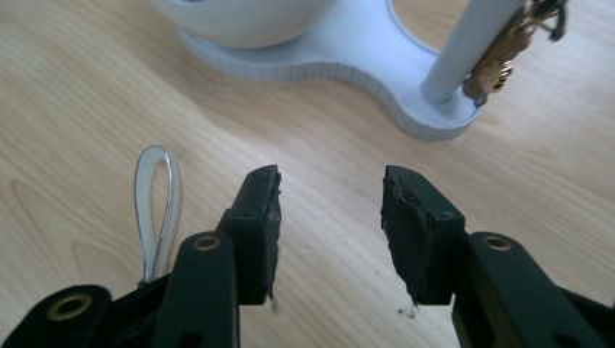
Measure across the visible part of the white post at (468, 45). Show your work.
Actual size ≈ 1.8 cm
Edges: (453, 33), (482, 55)
Size in the image = √((482 − 453)² + (55 − 33)²) = 36 px
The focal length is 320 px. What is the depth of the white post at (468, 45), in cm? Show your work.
Depth = focal length × actual size / size in the image = 320 × 1.8 / 36 = 16.0 cm
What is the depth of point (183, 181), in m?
0.19
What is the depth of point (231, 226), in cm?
7.3
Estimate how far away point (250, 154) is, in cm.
19.5
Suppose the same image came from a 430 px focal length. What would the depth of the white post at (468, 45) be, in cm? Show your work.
Depth = focal length × actual size / size in the image = 430 × 1.8 / 36 = 21.5 cm
